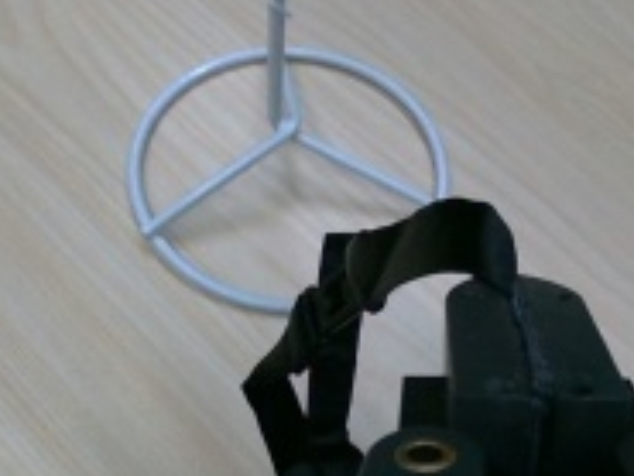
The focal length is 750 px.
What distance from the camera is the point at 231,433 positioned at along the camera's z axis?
27.6cm

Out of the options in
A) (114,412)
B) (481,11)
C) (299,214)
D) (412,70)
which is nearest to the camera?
(114,412)

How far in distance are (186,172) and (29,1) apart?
117 mm

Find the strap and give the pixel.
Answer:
(402, 258)

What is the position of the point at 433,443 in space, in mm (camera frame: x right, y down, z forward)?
(12, 21, 74)

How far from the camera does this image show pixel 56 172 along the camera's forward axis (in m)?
0.327

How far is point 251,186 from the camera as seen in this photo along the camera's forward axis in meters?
0.329

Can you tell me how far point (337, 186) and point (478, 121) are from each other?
7.9 centimetres

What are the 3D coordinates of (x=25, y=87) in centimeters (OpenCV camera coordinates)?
(-12.2, -6.4, 34.8)

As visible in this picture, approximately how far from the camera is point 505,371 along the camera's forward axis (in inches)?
3.30

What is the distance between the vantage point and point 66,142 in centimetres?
33.5

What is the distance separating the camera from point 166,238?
0.315m

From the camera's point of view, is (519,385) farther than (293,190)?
No

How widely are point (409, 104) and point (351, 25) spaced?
0.189 ft

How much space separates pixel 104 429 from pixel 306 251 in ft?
0.337

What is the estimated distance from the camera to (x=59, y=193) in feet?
1.057

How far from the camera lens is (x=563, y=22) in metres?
0.394

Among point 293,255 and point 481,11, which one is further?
point 481,11
